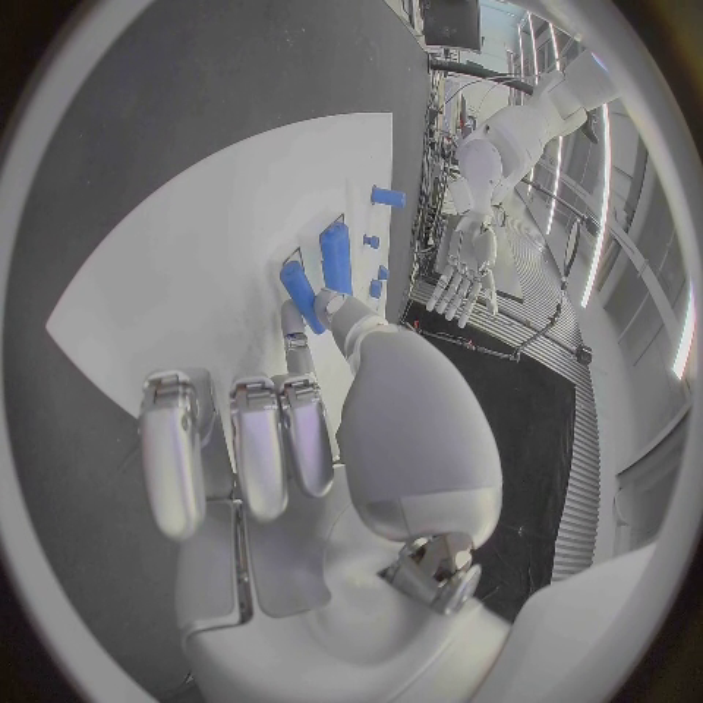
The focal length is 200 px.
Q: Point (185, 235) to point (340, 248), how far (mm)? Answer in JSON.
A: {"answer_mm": 115}
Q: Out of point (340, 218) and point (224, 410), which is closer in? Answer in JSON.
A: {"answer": "point (224, 410)"}
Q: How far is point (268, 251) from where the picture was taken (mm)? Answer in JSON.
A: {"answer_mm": 129}
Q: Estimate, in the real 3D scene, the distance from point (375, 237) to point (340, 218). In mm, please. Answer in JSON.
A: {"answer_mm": 96}
